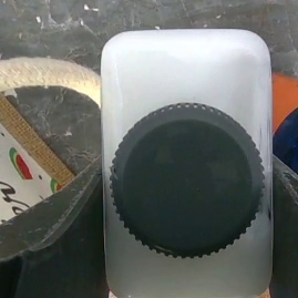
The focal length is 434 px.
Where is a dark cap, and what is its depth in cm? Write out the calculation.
Pixel: (189, 181)
Opposite edges: (186, 103), (186, 256)
Apparent size = 256 − 103 = 153 px
Real size ≈ 3.8 cm
Distance = focal length × real size ÷ apparent size = 434 × 3.8 ÷ 153 = 10.8 cm
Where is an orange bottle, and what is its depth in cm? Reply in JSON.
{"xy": [287, 95], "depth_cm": 19.3}
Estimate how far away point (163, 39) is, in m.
0.117
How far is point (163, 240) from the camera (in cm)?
10.6
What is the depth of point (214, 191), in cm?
10.6
